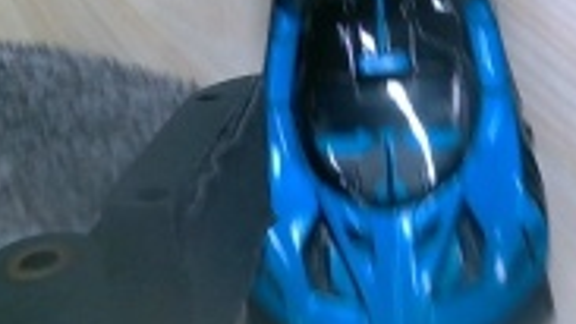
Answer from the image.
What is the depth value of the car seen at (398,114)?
Estimated at 6.2 inches.
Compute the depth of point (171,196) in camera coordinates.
Point (171,196) sits about 3.0 inches away.
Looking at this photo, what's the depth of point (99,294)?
I'd estimate 2.6 inches.
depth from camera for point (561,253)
It's roughly 6.2 inches from the lens.
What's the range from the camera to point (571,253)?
Roughly 6.2 inches from the viewpoint.
